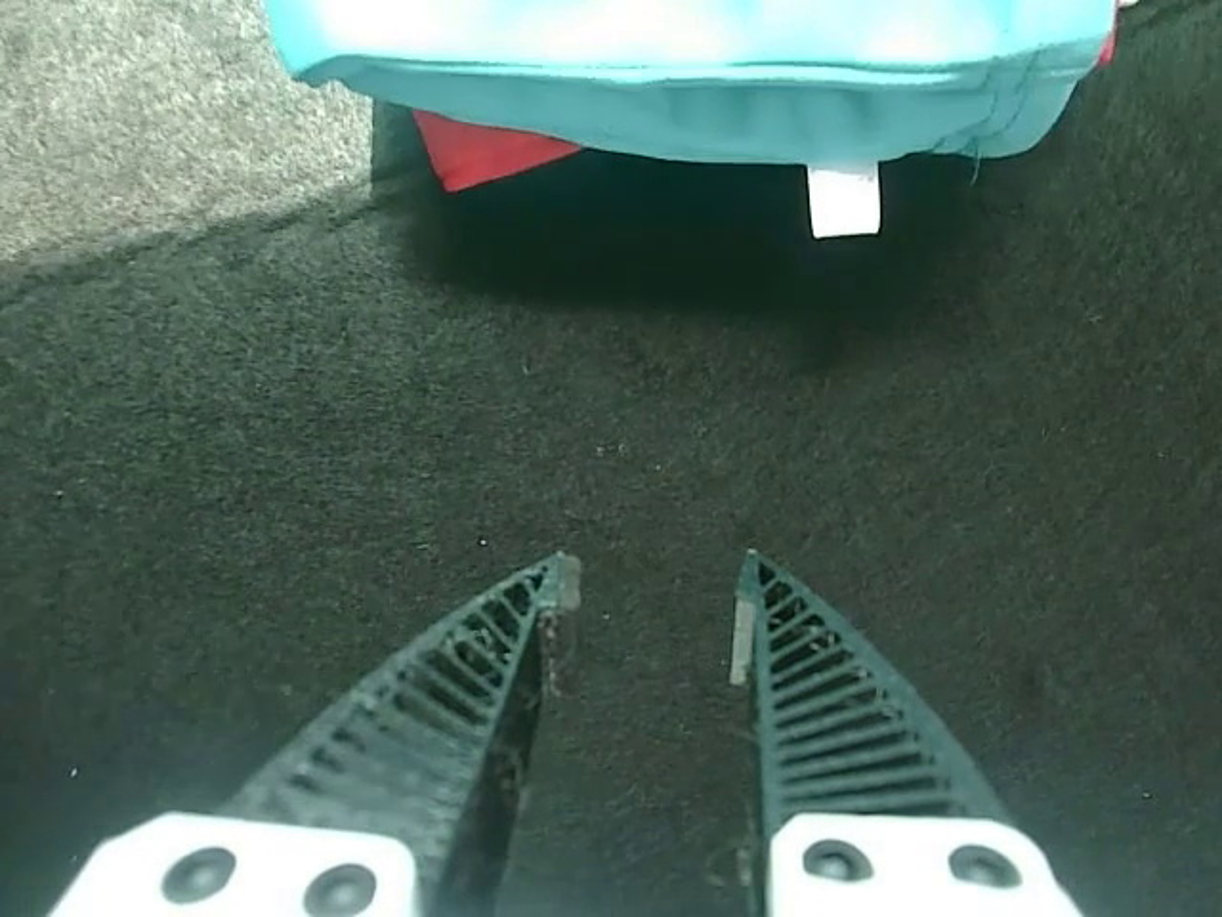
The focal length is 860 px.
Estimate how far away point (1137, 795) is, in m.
0.240
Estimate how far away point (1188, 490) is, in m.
0.239
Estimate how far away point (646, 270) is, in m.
0.226
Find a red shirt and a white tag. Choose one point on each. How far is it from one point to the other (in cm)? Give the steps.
Red shirt: at (480, 144), depth ~ 17.8 cm
White tag: at (842, 195), depth ~ 18.1 cm
Difference in the image plane ~ 7.6 cm
Depth difference = 18.1 - 17.8 = 0.3 cm
Straight-line distance = sqrt(difference in the image plane**2 + depth difference**2) = sqrt(7.6**2 + 0.3**2) = 7.6 cm
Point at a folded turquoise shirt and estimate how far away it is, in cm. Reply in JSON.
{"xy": [688, 48], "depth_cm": 15.7}
